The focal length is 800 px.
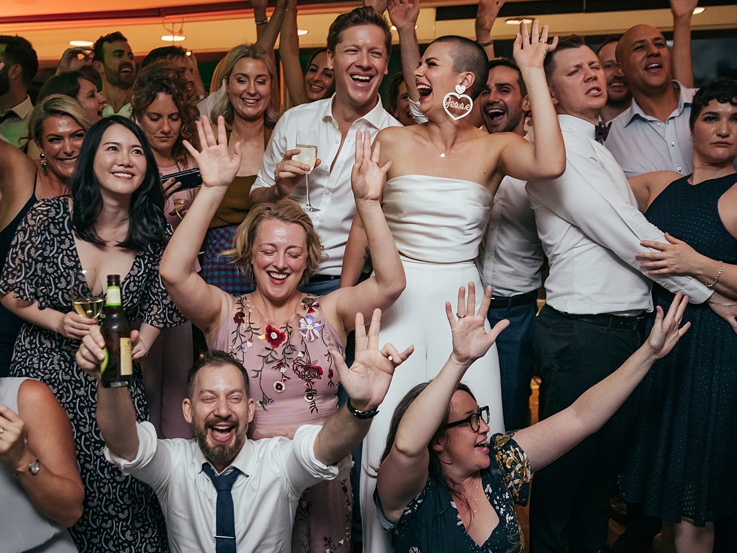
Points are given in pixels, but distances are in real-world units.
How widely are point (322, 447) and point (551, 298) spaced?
1.15m

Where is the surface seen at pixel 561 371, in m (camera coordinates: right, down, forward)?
(0.65, 0.32, 2.73)

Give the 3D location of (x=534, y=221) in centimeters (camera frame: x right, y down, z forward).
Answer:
(62, -21, 305)

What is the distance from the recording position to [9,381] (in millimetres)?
2088

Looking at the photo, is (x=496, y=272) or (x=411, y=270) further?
(x=496, y=272)

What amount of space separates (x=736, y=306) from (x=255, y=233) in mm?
1531

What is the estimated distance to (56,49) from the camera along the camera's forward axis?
754 cm

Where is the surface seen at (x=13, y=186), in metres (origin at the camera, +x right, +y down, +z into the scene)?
(-1.26, -0.32, 2.77)

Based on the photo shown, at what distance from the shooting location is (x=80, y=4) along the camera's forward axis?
21.1 feet

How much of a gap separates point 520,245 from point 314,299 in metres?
0.95

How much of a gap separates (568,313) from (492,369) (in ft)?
1.30

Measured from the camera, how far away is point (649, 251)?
257cm

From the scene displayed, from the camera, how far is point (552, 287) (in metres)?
2.80

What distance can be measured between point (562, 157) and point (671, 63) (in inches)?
78.7

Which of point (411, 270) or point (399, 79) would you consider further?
point (399, 79)

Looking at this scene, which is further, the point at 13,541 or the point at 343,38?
the point at 343,38

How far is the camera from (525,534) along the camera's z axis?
3.39 metres

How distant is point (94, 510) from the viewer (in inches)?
98.0

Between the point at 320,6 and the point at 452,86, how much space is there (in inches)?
167

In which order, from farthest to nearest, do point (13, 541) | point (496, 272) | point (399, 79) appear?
1. point (399, 79)
2. point (496, 272)
3. point (13, 541)

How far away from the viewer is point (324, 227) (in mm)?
2898

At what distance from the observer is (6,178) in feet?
9.07

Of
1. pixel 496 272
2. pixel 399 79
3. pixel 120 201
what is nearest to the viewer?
pixel 120 201
